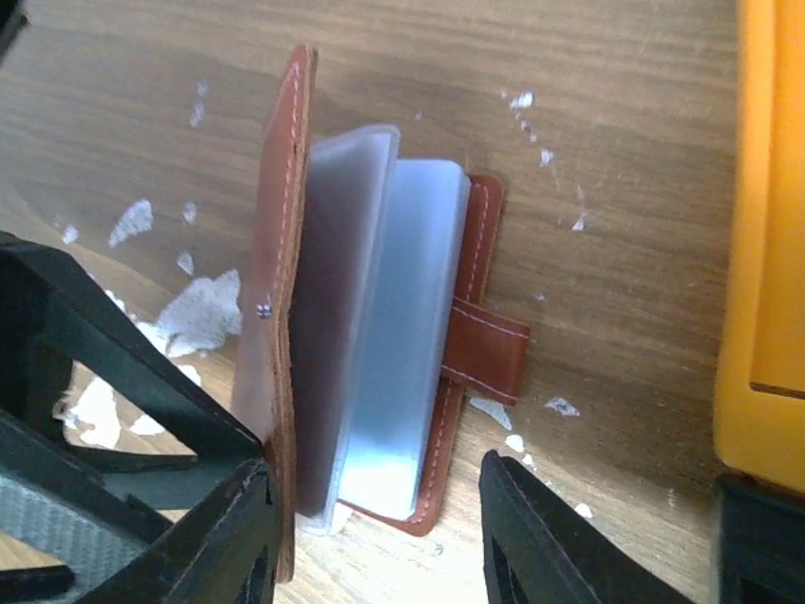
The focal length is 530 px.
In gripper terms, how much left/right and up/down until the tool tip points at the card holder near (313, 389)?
left 1.4 cm / up 0.4 cm
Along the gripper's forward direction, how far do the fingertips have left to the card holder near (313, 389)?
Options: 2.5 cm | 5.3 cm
2.5 cm
